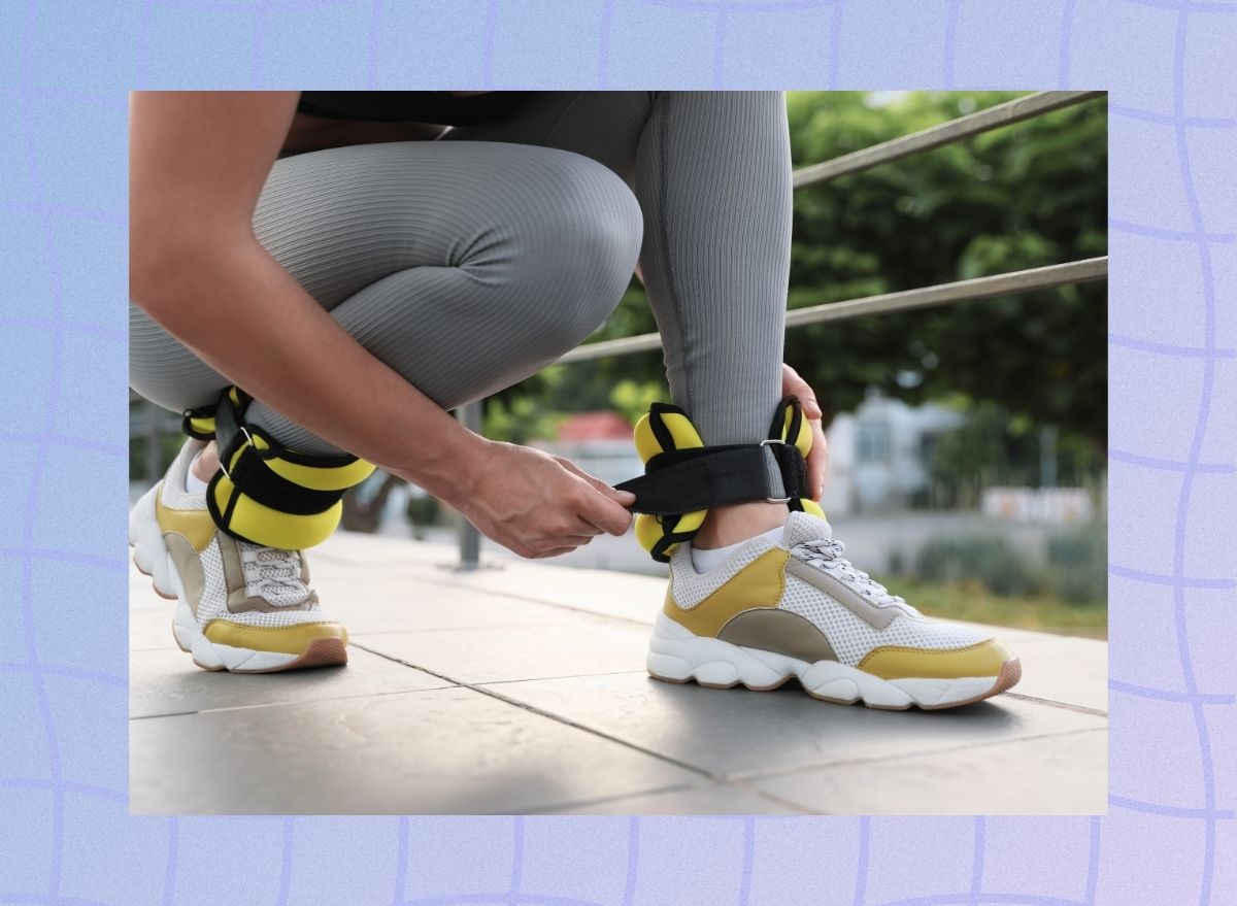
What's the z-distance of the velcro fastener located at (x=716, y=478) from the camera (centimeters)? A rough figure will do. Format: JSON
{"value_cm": 125}

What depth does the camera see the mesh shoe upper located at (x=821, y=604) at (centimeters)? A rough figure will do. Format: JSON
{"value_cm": 121}

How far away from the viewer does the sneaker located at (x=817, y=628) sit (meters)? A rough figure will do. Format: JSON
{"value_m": 1.21}

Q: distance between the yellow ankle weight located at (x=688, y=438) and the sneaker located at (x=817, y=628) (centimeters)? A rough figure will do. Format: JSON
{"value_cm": 17}

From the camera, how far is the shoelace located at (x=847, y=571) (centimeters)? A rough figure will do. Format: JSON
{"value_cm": 123}

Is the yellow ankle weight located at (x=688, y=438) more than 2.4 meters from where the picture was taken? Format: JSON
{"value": false}

